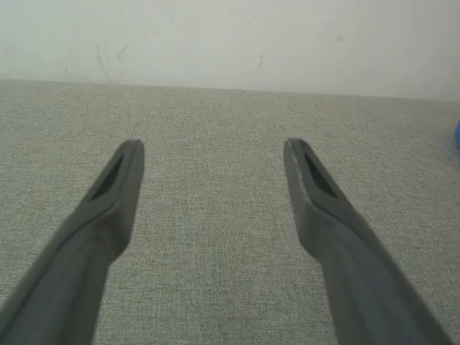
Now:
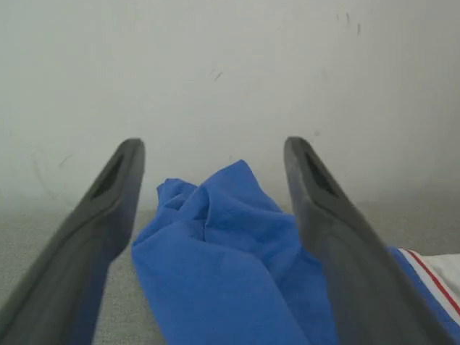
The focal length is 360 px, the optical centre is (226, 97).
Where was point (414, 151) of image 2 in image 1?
[427, 60]
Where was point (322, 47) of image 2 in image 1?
out of view
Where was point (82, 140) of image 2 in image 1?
[139, 29]
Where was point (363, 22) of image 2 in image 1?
out of view
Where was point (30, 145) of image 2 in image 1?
[98, 31]
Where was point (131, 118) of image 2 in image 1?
[180, 12]
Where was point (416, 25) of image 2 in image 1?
out of view
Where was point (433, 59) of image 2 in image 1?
out of view
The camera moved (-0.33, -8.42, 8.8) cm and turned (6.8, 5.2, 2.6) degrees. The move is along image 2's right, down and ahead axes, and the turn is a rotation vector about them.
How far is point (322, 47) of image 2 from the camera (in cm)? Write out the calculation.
In image 1: out of view, so can't triangulate
Depth by eye ≈ 44.8 cm
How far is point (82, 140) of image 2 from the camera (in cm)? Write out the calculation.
In image 1: (139, 29)
Lens distortion: small
Corrected for the turn = (139, 29) rotated by (-6.8, -5.2, -2.6) degrees = (103, 76)
Disparity in y = 76 − 140 = -64 px
Pixels from centre = 76 − 97 = -21 px
Depth = (focal length × move down − pixels from centre × move ahead) ÷ disparity = (360 × (-8.42) − (-21) × 8.8) ÷ (-64) = (-3031.2 − (-184.8)) ÷ (-64) = -2846.4 ÷ (-64) = 44.5 cm
